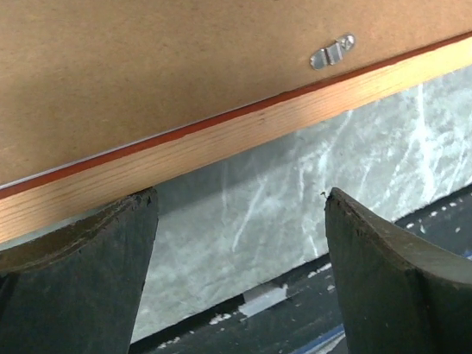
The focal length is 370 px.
the small metal clip left/right from fingers (m; positive means right) = 0.035
axial distance tip to the small metal clip (m) = 0.044
